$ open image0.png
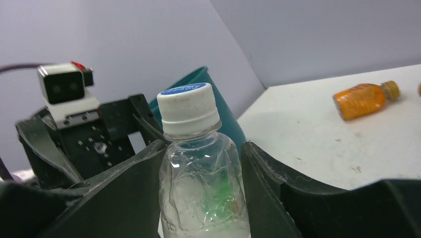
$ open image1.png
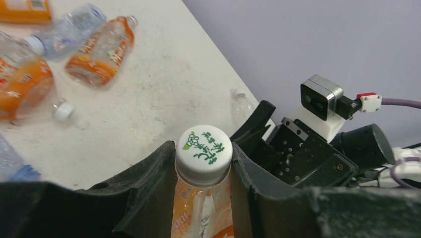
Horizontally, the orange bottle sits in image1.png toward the left.
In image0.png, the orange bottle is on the right.
